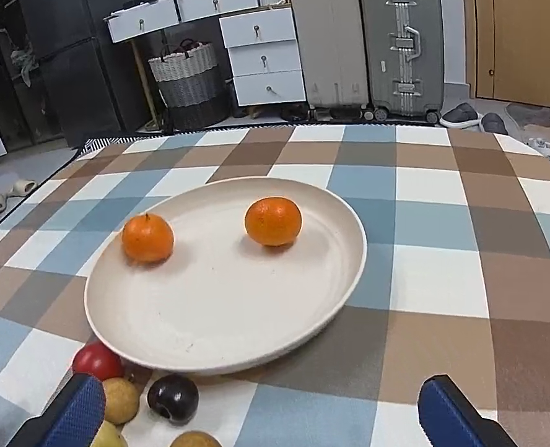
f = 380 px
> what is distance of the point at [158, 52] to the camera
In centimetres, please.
About 219.6 cm from the camera.
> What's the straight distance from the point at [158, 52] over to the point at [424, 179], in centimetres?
About 228.1 cm.
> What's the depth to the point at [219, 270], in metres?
Maybe 0.305 m.
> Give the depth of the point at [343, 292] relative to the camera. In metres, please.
Close to 0.244 m.
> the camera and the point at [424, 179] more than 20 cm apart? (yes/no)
Yes
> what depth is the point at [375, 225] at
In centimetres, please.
The depth is 33.0 cm.
